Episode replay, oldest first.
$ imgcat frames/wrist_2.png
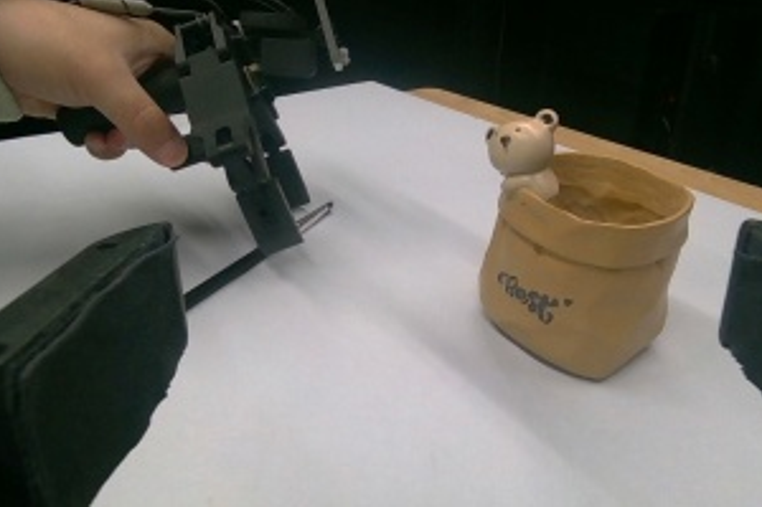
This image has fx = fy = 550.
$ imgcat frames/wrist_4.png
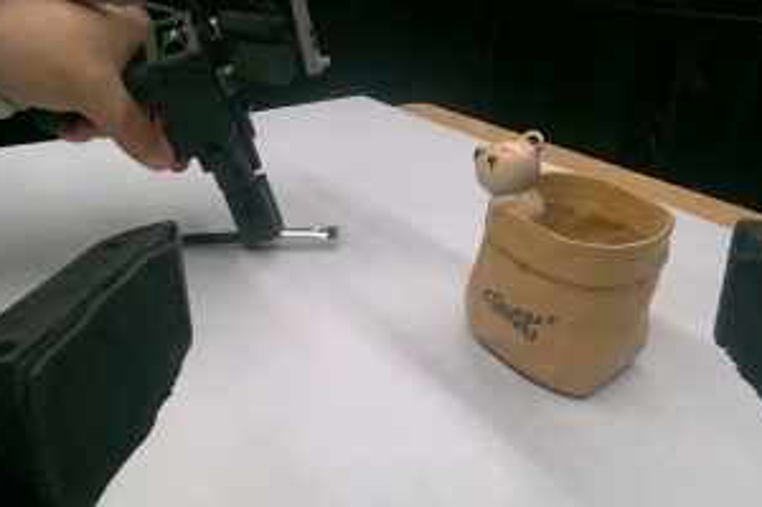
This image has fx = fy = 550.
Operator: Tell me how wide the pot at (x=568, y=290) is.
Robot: Roughly 0.076 m.
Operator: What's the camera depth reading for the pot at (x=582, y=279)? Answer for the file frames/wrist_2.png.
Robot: I'd say 0.219 m.
